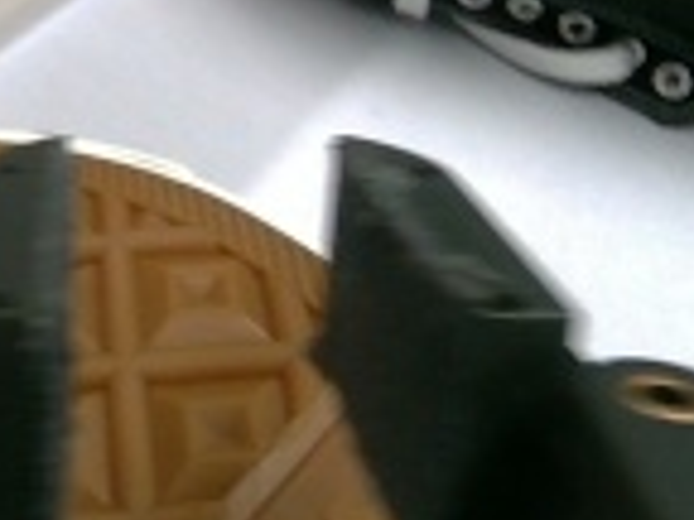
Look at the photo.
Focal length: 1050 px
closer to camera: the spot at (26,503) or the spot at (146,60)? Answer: The nearer one is the spot at (26,503).
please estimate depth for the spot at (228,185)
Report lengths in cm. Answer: It's roughly 26.6 cm from the lens.
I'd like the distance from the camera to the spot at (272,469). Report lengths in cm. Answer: 12.5 cm or so.
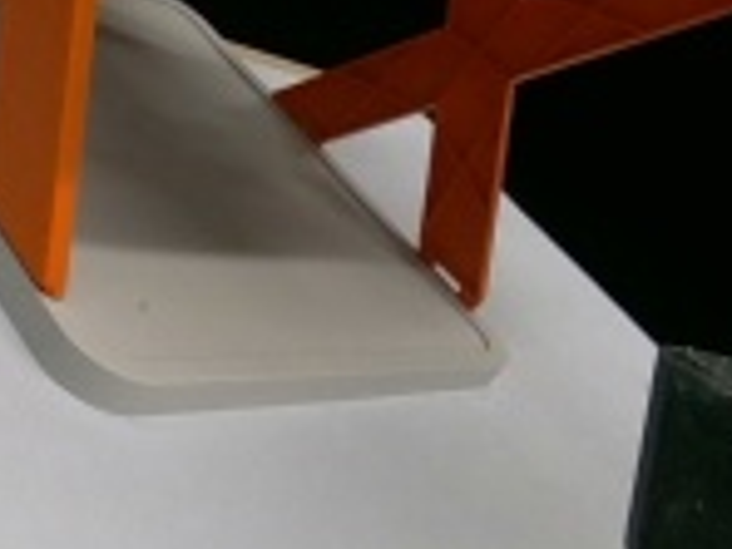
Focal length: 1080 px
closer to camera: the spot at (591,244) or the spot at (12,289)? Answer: The nearer one is the spot at (12,289).
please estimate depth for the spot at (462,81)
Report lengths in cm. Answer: It's roughly 46.9 cm from the lens.
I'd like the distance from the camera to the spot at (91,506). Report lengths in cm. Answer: 23.3 cm or so.
